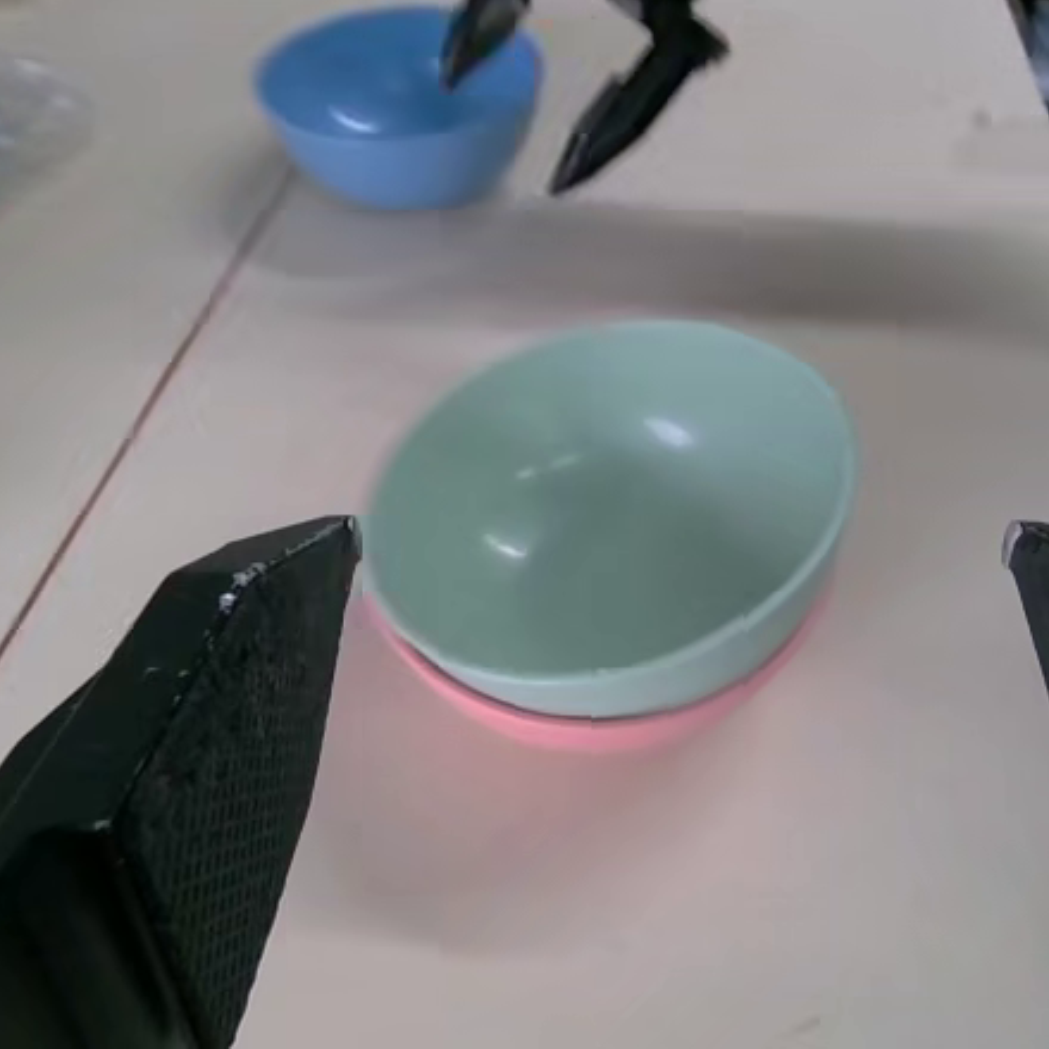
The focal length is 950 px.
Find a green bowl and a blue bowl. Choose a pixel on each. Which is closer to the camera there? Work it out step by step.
Green bowl: at (604, 530), depth ≈ 30.0 cm
Blue bowl: at (361, 108), depth ≈ 42.9 cm
Compare the depths: 30.0 < 42.9
Closer: green bowl
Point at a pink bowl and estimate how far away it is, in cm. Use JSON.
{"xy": [594, 737], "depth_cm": 22.2}
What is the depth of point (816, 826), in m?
0.243
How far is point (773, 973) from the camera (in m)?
0.221
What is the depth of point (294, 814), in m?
0.080
